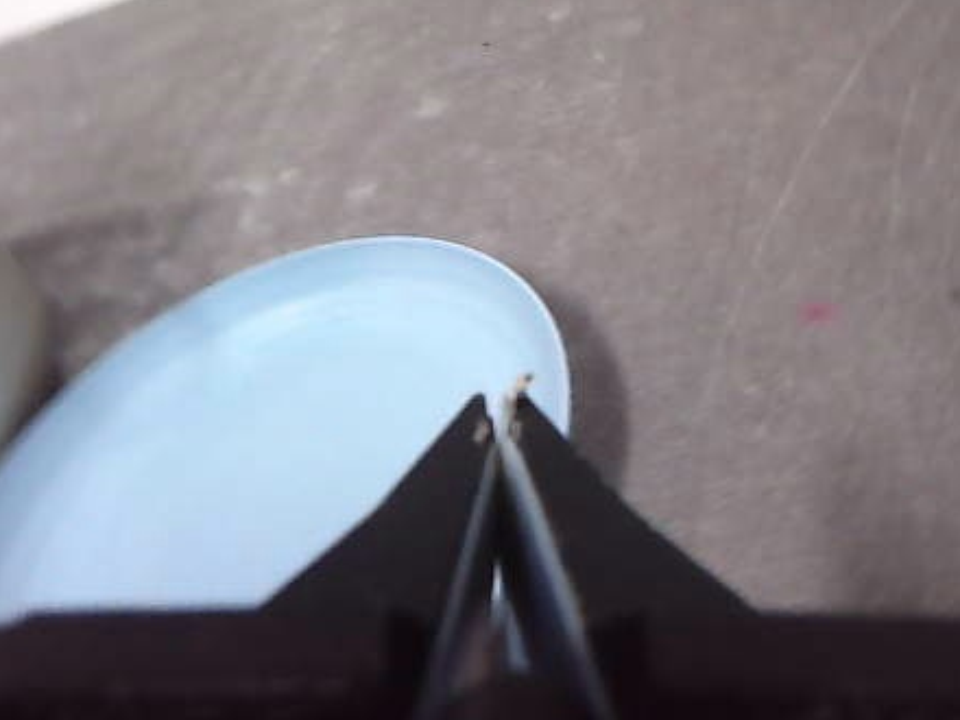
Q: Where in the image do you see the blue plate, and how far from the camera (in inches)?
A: (223,454), 12.6 inches
